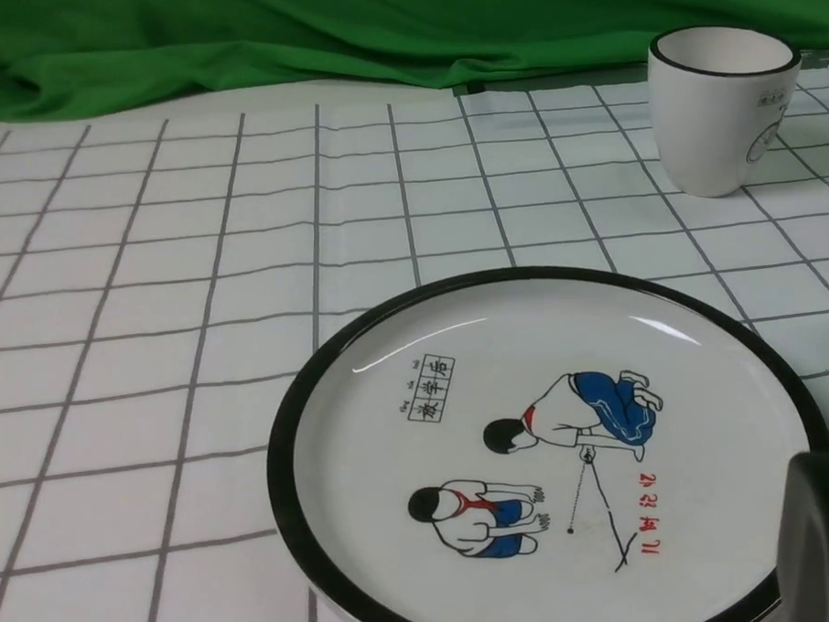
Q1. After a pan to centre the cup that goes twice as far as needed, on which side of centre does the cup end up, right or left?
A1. Left

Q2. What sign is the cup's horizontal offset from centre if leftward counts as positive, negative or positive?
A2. Negative

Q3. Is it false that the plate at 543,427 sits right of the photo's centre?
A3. No

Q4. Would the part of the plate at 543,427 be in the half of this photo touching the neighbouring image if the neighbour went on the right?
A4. Yes

